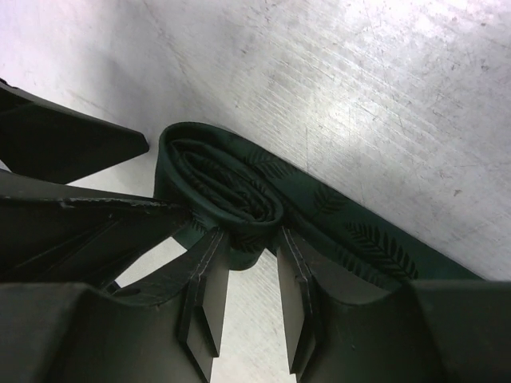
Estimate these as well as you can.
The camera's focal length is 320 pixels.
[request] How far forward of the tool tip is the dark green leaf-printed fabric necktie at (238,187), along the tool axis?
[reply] 0.023 m
